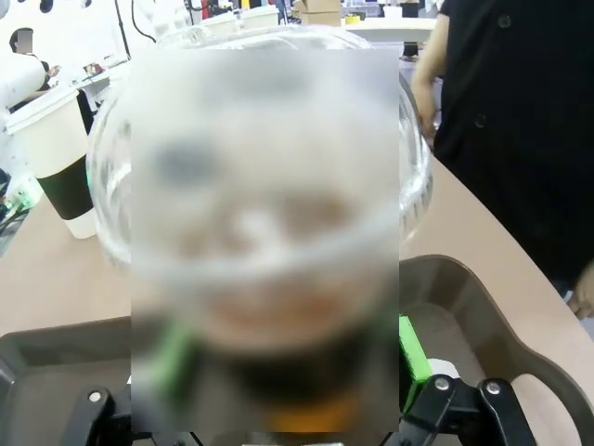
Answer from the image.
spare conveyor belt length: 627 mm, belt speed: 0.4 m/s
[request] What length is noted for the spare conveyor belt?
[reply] The spare conveyor belt is noted as 627 mm long.
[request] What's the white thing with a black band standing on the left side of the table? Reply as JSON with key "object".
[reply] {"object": "cup"}
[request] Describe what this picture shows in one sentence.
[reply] A wrist-camera view of a gripper over a dark tray on a table, with a clear rounded plastic piece up close, its middle blurred out, and a person in dark clothing standing at the right.
[request] What distance separates the spot seen at (61, 157) from point (348, 382), in meters? Roughly is fine.
[reply] 0.34 metres or so.
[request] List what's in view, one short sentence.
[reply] I can see a clear plastic piece with a blurred patch over it, a white cup with a black band, a dark tray, black gripper parts with some green, a table, cardboard boxes and a person in dark clothes.
